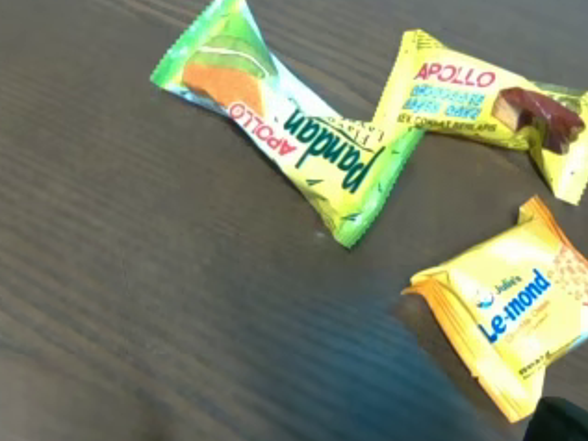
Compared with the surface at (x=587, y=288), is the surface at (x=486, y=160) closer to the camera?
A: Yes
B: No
B

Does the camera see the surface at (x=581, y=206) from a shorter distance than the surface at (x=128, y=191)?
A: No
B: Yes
A

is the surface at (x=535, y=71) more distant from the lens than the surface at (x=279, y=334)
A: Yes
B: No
A

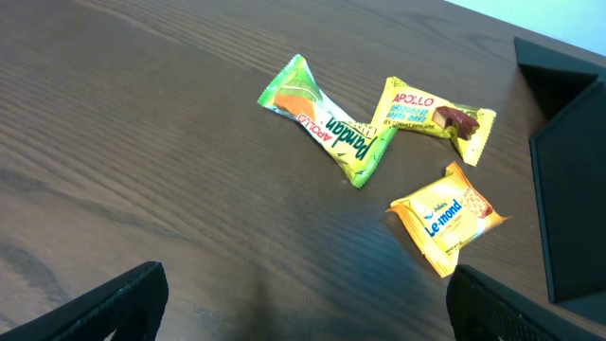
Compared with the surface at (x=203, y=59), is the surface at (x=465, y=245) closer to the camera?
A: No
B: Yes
B

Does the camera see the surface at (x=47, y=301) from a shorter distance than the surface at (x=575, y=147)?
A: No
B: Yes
B

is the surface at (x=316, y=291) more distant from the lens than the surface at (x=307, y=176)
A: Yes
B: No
B

